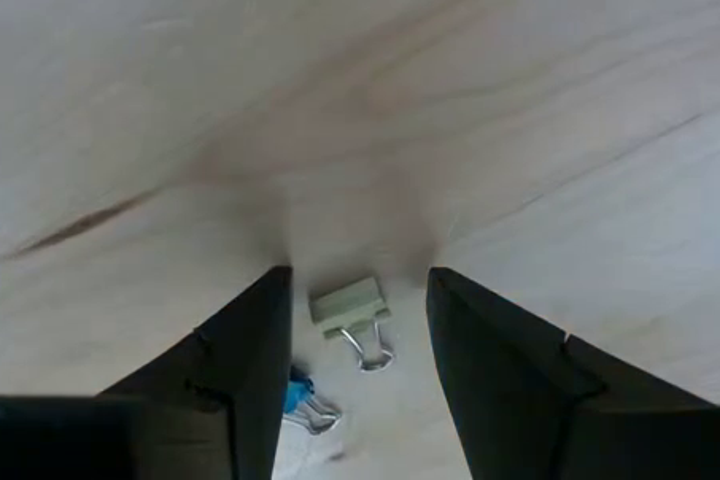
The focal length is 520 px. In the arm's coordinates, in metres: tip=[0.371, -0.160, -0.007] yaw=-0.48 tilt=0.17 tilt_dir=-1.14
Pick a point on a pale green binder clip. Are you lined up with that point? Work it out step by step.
Pale green binder clip: pixel (352, 304)
Where the gripper would land: (346, 289)
Offset right in the picture ~ 0.000 m
Offset up in the picture ~ 0.000 m
Picture right, in the arm's axes = (cos(yaw), sin(yaw)) = (cos(-0.48), sin(-0.48)) = (0.887, -0.462)
Picture up, in the arm's axes = (-sin(yaw), cos(yaw)) = (0.462, 0.887)
Move = offset right * picture right + offset up * picture up = 0.000 * (0.887, -0.462) + 0.000 * (0.462, 0.887) = (0.000, 0.000) m
New position = tip + move = (0.371, -0.160) + (0.000, 0.000) = (0.371, -0.160) m
Length of the move = sqrt(0.000**2 + 0.000**2) = 0.000 m
Lined up (within 0.02 m)? 0.000 < 0.02, so yes
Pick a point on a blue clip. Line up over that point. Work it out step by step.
Blue clip: pixel (305, 404)
Where the gripper would land: (346, 289)
Offset right in the picture ~ -0.010 m
Offset up in the picture ~ -0.028 m
Picture right, in the arm's axes = (cos(yaw), sin(yaw)) = (cos(-0.48), sin(-0.48)) = (0.887, -0.462)
Picture up, in the arm's axes = (-sin(yaw), cos(yaw)) = (0.462, 0.887)
Move = offset right * picture right + offset up * picture up = -0.010 * (0.887, -0.462) + (-0.028) * (0.462, 0.887) = (-0.022, -0.020) m
New position = tip + move = (0.371, -0.160) + (-0.022, -0.020) = (0.349, -0.180) m
Length of the move = sqrt((-0.022)**2 + (-0.020)**2) = 0.030 m
Lined up to begin with (within 0.02 m)? 0.030 >= 0.02, so no
